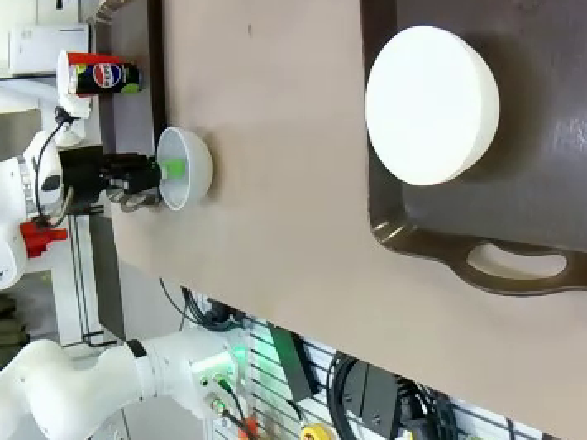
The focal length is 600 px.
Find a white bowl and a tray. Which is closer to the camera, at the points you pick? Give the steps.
White bowl: pixel (184, 191), depth: about 78.7 cm
Tray: pixel (577, 14), depth: about 33.1 cm
Compare the depths: 33.1 < 78.7
Answer: tray
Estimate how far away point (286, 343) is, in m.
0.974
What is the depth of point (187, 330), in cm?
114.9
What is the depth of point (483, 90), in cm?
36.0
